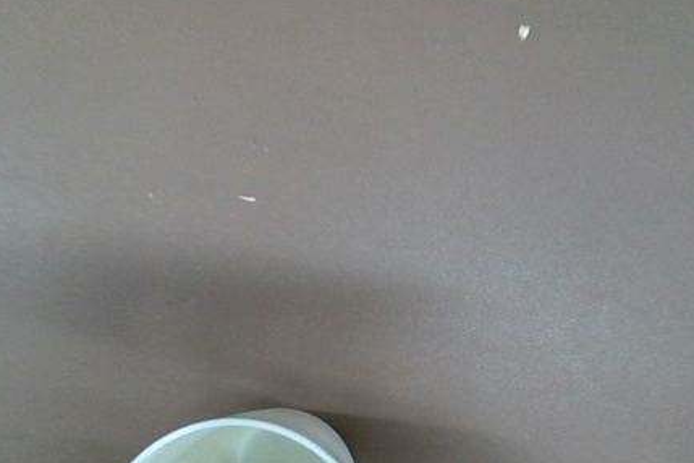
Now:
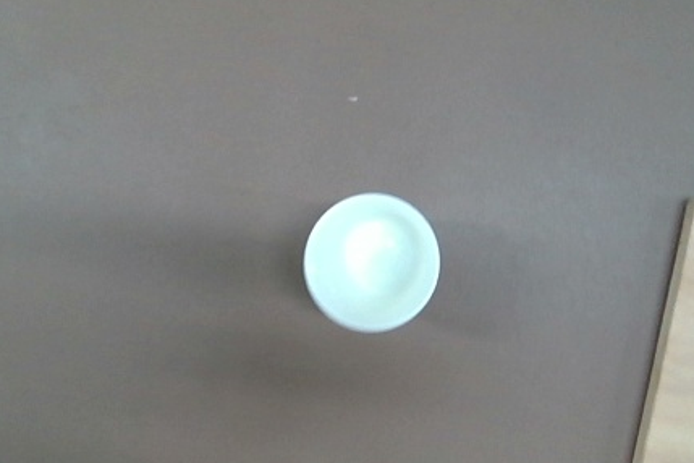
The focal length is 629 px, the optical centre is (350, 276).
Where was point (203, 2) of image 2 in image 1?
[2, 20]
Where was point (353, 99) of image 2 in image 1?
[246, 198]
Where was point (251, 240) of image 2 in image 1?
[53, 432]
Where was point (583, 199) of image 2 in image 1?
[636, 395]
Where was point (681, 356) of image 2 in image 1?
out of view
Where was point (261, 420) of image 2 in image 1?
out of view
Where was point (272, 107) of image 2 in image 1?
[106, 203]
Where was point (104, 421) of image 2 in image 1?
out of view
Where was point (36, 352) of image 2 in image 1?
out of view
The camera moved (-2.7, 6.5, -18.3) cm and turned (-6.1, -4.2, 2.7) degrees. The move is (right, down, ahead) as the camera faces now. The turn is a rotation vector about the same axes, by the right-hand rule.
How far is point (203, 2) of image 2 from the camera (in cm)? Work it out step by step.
Match in image 1: (2, 20)
Lens distortion: small
Corrected for the turn = (2, 20) rotated by (6.1, 4.2, -2.7) degrees = (32, -34)
Shift in x = 32 - 203 = -171 px
Pixels from centre = 32 - 350 = -318 px
Depth = (focal length * move right - pixels from centre * move ahead) / shift = (629 * (-2.7) - (-318) * (-18.3)) / (-171) = (-1698.3 - 5819.4) / (-171) = -7517.7 / (-171) = 44.0 cm
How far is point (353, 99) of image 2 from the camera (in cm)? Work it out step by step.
Match in image 1: (246, 198)
Lens distortion: small
Corrected for the turn = (246, 198) rotated by (6.1, 4.2, -2.7) degrees = (286, 134)
Shift in x = 286 - 353 = -67 px
Pixels from centre = 286 - 350 = -64 px
Depth = (focal length * move right - pixels from centre * move ahead) / shift = (629 * (-2.7) - (-64) * (-18.3)) / (-67) = (-1698.3 - 1171.2) / (-67) = -2869.5 / (-67) = 42.8 cm
